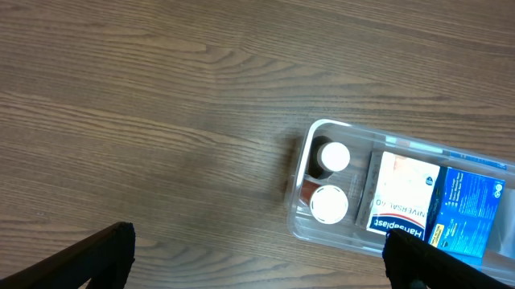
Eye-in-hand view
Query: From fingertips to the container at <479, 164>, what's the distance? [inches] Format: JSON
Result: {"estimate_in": 12.7}
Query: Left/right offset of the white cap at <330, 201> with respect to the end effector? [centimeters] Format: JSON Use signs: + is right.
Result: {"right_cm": 6.4}
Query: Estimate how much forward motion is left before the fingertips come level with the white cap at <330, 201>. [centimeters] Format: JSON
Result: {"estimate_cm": 11.5}
